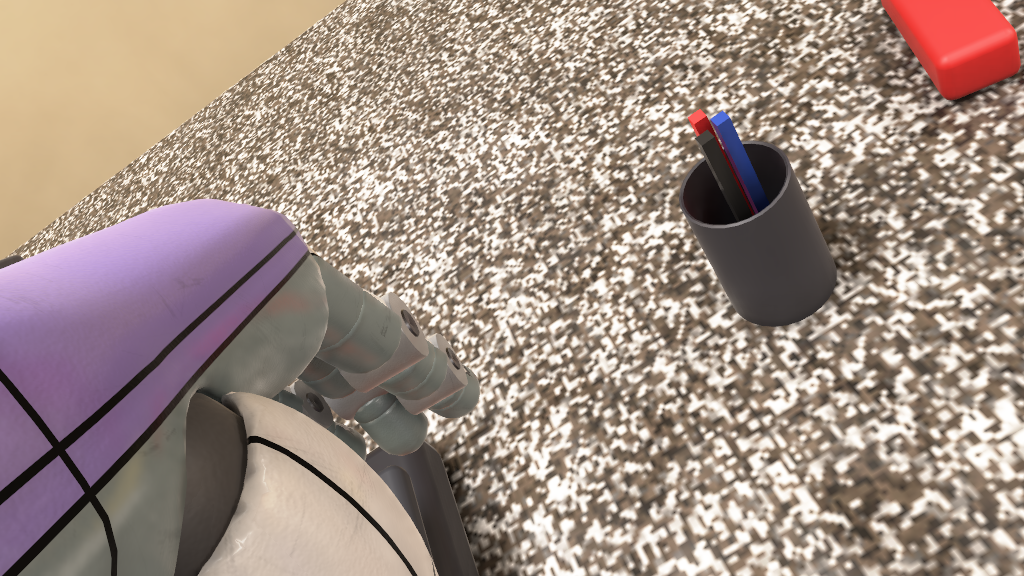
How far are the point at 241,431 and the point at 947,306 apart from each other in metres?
0.50

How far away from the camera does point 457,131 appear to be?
0.87 m

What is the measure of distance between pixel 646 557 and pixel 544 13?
0.61 meters

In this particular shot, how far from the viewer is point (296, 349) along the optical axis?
11.7 centimetres

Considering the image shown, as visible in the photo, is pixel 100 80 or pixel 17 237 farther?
pixel 17 237

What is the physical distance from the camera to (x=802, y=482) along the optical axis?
1.580 ft

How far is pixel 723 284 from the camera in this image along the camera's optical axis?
545 mm

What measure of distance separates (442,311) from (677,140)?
0.778 feet

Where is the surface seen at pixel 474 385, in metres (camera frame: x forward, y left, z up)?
(0.214, 0.009, -0.024)

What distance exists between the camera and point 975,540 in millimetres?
422

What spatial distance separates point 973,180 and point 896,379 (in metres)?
0.15

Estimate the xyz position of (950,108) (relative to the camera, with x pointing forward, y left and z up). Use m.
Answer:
(0.579, -0.294, 0.120)

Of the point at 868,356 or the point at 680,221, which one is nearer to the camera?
the point at 868,356

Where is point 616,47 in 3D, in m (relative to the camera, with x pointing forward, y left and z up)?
(0.813, -0.098, 0.227)

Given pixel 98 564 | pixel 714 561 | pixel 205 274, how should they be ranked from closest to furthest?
1. pixel 98 564
2. pixel 205 274
3. pixel 714 561

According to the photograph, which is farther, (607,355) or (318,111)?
(318,111)

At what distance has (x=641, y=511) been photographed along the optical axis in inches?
20.50

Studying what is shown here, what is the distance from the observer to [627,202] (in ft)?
2.24

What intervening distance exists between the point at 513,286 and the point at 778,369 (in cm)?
23.6

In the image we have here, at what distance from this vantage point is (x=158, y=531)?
0.07m

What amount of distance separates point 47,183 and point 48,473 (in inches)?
76.70

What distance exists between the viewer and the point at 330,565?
0.09m

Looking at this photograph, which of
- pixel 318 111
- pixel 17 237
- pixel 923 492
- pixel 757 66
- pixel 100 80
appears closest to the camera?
pixel 923 492
